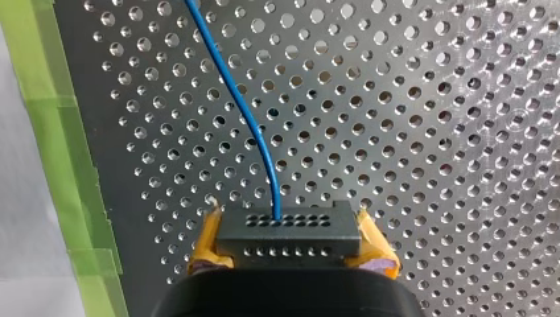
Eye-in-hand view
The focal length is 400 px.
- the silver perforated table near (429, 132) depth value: 29.2 cm
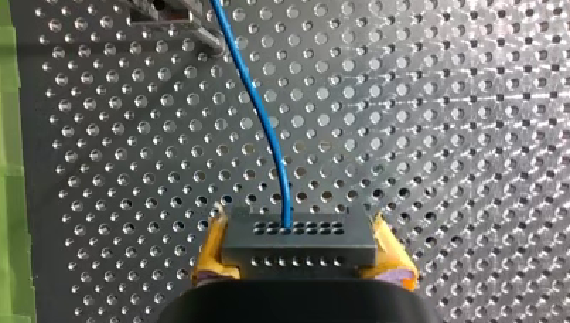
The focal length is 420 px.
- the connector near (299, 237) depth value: 12.0 cm
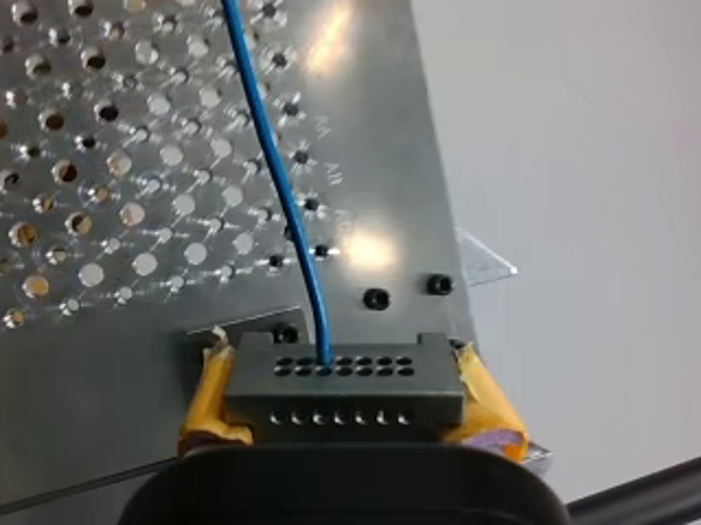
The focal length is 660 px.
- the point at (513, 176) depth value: 32.3 cm
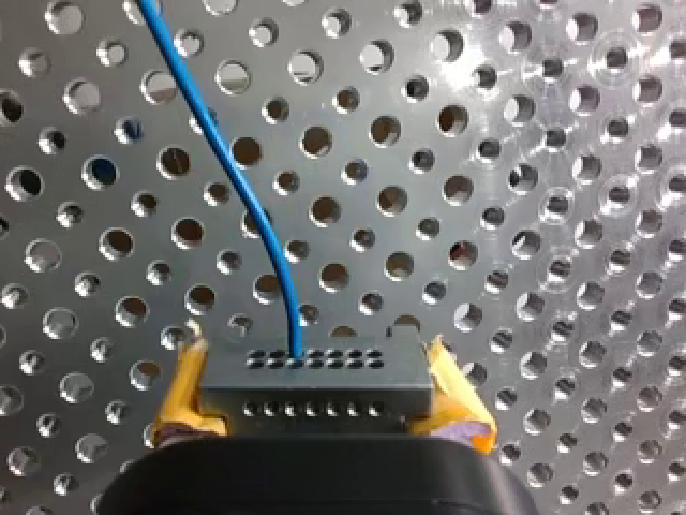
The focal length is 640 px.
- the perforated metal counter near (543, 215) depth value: 20.2 cm
